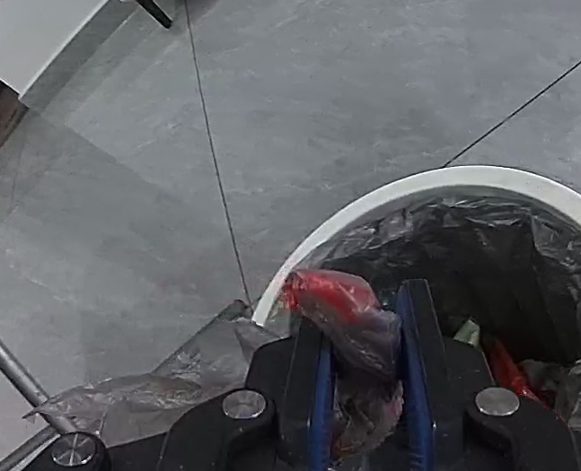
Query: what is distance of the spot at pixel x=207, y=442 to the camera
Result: Roughly 7.8 centimeters
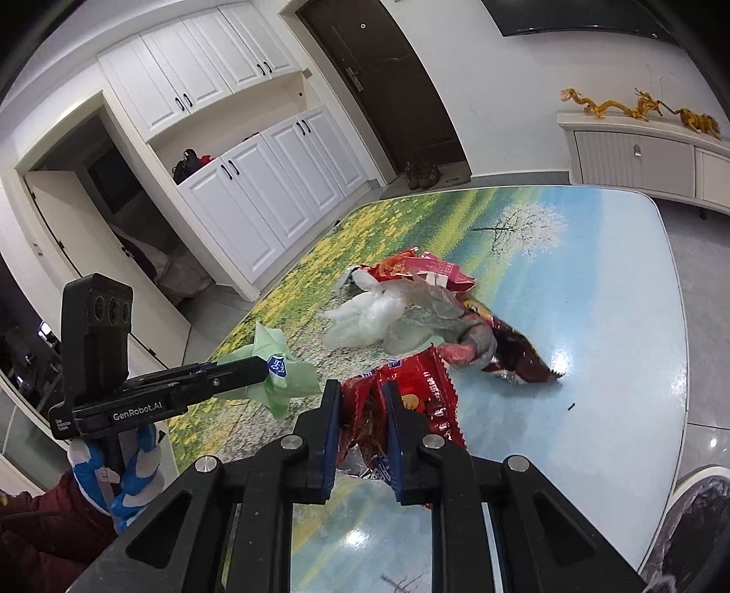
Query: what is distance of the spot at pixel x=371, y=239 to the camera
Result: Roughly 44.4 centimeters
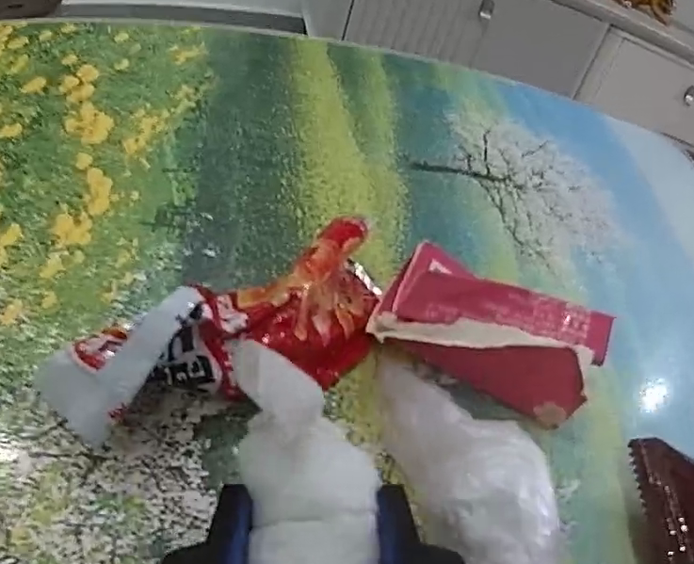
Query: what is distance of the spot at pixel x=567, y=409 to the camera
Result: Roughly 16.4 centimeters
